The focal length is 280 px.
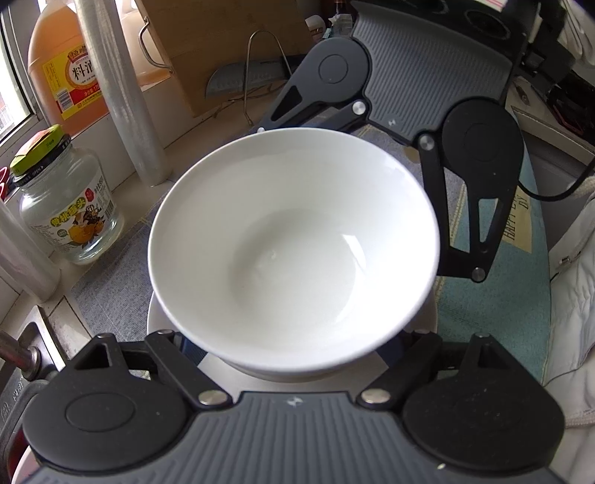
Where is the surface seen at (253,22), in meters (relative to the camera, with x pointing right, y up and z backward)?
(-0.072, 0.395, -0.358)

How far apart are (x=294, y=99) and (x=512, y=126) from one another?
120 millimetres

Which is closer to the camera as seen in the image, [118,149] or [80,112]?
[80,112]

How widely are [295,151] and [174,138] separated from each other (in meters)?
0.37

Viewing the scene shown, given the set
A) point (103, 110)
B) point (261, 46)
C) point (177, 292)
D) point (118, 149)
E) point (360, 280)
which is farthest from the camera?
point (261, 46)

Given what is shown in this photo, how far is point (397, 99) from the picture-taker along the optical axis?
4.42 inches

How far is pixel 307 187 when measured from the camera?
14.2 centimetres

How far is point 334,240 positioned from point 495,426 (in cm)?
11.5

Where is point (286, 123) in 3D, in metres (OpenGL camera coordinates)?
(-0.005, 0.075, -0.152)

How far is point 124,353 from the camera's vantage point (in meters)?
0.08

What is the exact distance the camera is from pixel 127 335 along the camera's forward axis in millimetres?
199

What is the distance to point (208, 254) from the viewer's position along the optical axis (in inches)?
4.97

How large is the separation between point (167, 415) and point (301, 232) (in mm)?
112

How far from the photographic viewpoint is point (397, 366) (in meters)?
0.07

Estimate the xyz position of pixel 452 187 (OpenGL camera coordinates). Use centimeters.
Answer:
(18.3, 7.2, -27.8)

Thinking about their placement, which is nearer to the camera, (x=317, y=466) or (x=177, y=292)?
(x=317, y=466)

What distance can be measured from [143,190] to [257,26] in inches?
13.52

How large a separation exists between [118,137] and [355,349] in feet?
1.36

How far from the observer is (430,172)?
0.12 m

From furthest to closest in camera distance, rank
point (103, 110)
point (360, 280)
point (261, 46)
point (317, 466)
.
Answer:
point (261, 46), point (103, 110), point (360, 280), point (317, 466)

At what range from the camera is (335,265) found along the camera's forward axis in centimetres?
13.7

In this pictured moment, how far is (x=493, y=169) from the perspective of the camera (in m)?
0.10

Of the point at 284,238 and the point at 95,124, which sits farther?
the point at 95,124
